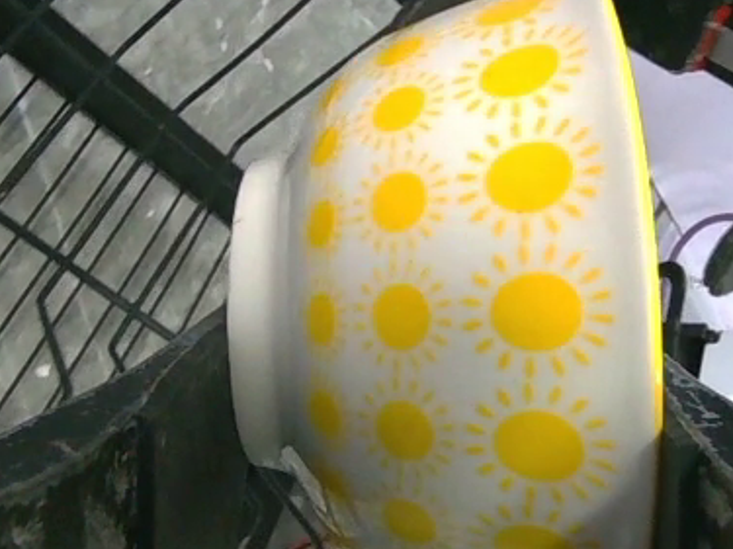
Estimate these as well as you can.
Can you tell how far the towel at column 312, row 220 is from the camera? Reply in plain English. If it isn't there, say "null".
null
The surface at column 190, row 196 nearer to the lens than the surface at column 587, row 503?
No.
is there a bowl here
Yes.
